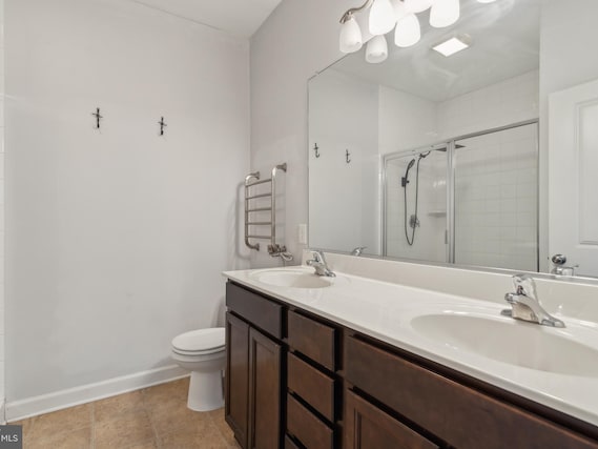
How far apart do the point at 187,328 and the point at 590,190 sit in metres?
2.29

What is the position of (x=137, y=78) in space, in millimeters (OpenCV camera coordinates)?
(-1108, -997, 2042)

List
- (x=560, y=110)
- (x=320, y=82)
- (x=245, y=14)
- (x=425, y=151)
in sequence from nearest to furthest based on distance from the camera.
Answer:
(x=560, y=110)
(x=425, y=151)
(x=320, y=82)
(x=245, y=14)

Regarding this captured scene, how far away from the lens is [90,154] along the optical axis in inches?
74.6

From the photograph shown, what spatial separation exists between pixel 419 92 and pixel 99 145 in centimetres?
190

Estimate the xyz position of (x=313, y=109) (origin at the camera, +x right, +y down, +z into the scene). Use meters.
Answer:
(0.08, -0.68, 1.83)

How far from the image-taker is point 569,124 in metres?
0.91

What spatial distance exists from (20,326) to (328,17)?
2.48 metres

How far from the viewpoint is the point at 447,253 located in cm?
121

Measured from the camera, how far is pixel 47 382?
5.78 ft

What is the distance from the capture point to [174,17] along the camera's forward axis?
217 centimetres

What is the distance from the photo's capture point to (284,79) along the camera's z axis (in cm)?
209

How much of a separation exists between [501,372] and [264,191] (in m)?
1.97

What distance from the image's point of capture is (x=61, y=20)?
1.80 metres

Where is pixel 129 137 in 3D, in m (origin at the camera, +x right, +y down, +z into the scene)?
(-1.15, -0.59, 2.02)

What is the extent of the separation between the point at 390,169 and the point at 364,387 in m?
0.97

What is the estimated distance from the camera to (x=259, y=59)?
239 centimetres

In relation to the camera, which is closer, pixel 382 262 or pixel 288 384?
pixel 288 384

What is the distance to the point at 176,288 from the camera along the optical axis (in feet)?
7.19

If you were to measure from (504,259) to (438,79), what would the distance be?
0.74 metres

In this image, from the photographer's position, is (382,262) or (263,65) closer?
(382,262)

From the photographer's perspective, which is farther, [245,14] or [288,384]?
[245,14]

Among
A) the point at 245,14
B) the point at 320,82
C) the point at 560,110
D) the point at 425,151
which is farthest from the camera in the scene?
the point at 245,14
